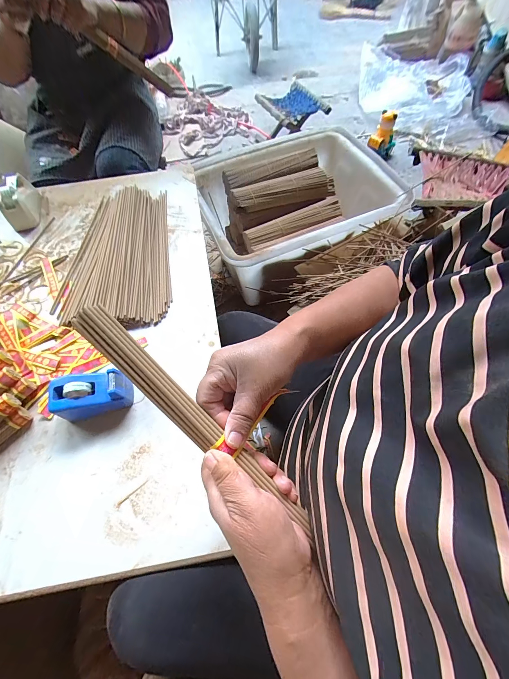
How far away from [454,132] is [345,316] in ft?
5.59

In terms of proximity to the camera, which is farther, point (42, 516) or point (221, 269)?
point (221, 269)

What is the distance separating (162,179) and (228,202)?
33.7 centimetres

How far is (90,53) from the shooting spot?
0.75 m

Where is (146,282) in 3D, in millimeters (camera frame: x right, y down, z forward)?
(-200, -104, 509)

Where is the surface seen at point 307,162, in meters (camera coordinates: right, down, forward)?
(0.169, -0.564, 0.930)

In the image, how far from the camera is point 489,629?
0.356ft

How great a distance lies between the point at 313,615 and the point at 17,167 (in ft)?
3.96

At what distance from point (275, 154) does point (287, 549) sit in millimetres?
1032

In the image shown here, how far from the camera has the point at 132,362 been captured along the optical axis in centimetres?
21.7

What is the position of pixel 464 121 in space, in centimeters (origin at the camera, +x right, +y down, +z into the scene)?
(100.8, -104.3, 144.2)

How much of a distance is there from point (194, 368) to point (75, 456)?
0.686 feet

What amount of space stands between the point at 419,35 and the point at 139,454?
2.63m

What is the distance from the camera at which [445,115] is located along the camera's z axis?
57.75 inches

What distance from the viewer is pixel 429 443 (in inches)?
6.37

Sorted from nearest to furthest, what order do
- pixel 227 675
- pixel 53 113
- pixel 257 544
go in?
1. pixel 257 544
2. pixel 227 675
3. pixel 53 113

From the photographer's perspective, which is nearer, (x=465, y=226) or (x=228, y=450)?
(x=228, y=450)

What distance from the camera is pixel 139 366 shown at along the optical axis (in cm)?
21.8

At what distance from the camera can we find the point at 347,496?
17.9cm

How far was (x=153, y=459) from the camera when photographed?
372 millimetres

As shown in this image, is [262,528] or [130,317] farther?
[130,317]

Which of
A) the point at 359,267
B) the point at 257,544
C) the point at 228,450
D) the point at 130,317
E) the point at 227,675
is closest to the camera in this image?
the point at 257,544

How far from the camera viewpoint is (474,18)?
1.77 m
